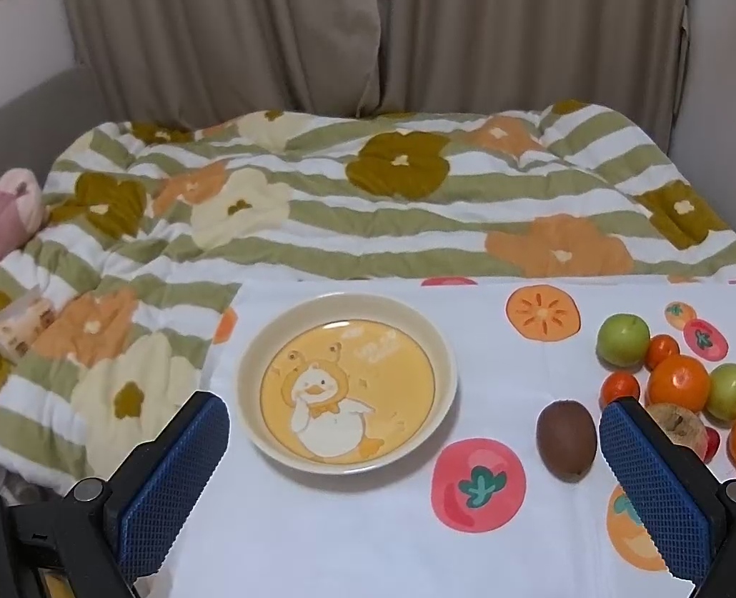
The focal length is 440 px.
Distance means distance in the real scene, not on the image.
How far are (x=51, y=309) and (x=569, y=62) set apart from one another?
1590 millimetres

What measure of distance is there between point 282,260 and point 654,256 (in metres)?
0.745

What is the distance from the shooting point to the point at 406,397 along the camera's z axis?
38.6 centimetres

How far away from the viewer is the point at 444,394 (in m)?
0.356

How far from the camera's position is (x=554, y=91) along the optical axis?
1.254 metres

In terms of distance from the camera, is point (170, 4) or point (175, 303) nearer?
point (175, 303)

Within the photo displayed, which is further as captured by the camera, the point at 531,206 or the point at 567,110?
the point at 567,110

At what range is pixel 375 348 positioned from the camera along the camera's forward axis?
0.431 m

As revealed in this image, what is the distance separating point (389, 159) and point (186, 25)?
0.904m

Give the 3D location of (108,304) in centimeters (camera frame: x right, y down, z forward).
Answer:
(-55.6, 1.9, 82.2)

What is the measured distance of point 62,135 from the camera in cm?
111.0

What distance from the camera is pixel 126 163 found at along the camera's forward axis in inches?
45.18

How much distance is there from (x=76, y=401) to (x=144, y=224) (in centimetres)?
51.0

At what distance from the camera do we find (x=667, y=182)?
34.94 inches

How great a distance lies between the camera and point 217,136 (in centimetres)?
138.4

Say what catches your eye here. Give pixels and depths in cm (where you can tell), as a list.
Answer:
- small carton (23, 327)
- flowered striped quilt (391, 191): 99.2 cm
- white fruit-print cloth (391, 570): 27.9 cm
- brown kiwi (567, 439): 30.5 cm

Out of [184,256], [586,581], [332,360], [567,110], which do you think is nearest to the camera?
[586,581]

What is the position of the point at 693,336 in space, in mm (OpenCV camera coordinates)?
(359, 48, 391)
